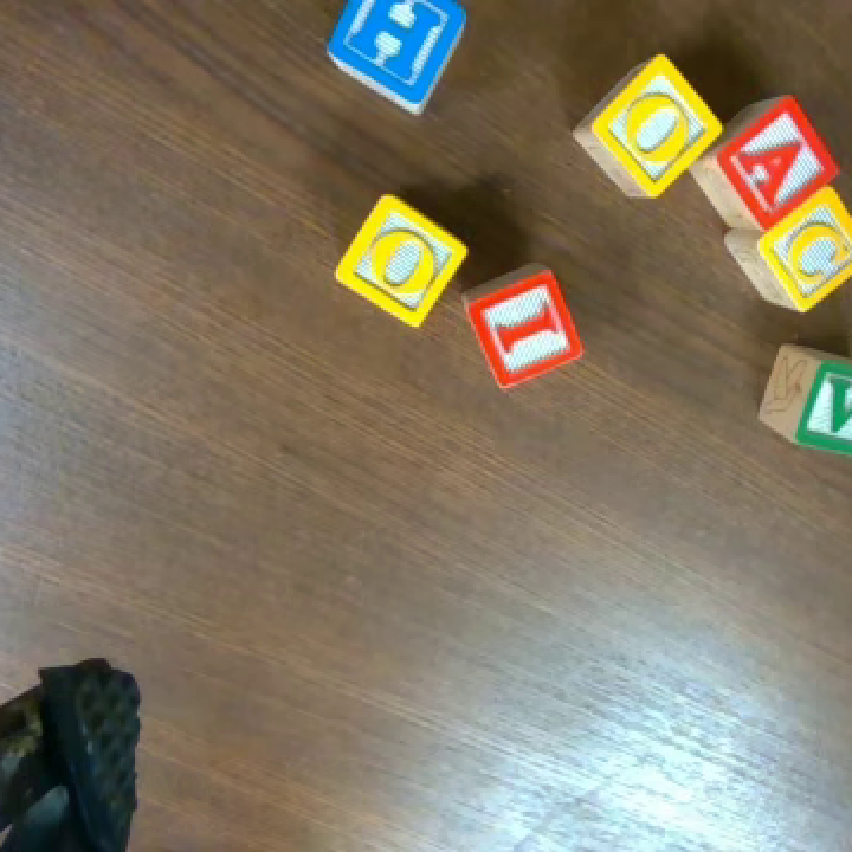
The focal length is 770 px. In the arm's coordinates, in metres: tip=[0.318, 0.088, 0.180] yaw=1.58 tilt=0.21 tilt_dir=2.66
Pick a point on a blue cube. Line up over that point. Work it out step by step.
Blue cube: at (396, 39)
Spot straight below the gripper: (460, 379)
Error right in the image ≈ -0.019 m
Error up in the image ≈ 0.106 m
Image right, in the arm's axes = (cos(yaw), sin(yaw)) = (cos(1.58), sin(1.58)) = (-0.009, 1.000)
Image up, in the arm's axes = (-sin(yaw), cos(yaw)) = (-1.000, -0.009)
Move = error right · image right + error up · image up = -0.019 · (-0.009, 1.000) + 0.106 · (-1.000, -0.009) = (-0.106, -0.020) m
Target = tip + move = (0.318, 0.088) + (-0.106, -0.020) = (0.212, 0.068) m
Distance to move = √((-0.106)² + (-0.020)²) = 0.108 m
Lined up before moving (within 0.02 m)? 0.108 ≥ 0.02, so no
